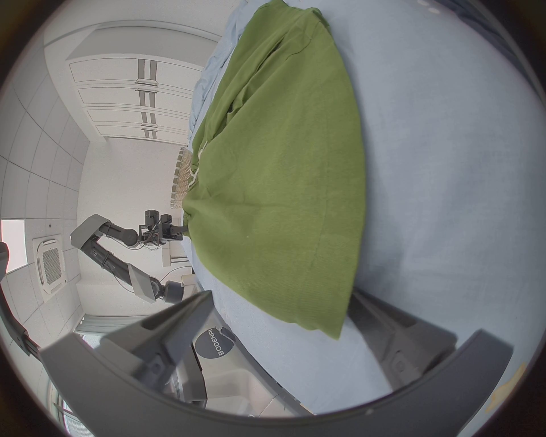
### If I'm looking through this camera, how far away is the spot at x=275, y=114? (in meters) Roughly is fine. Reply in plain English.
Its depth is about 0.11 meters.

### What's the camera depth reading for the spot at x=329, y=165? (in meters) Roughly is fine. Reply in plain English.
The camera is 0.08 meters from the spot at x=329, y=165.

### Distance of the spot at x=326, y=158 from the lens? (in meters) Roughly is fine. Reply in plain English.
Depth: 0.08 meters.

### Would the spot at x=235, y=149 be more than 0.1 meters from the camera in this shot?
Yes.

### Tell me the distance from the camera to the spot at x=339, y=310. (in meters) Roughly is fine. Reply in plain English.
0.06 meters or so.

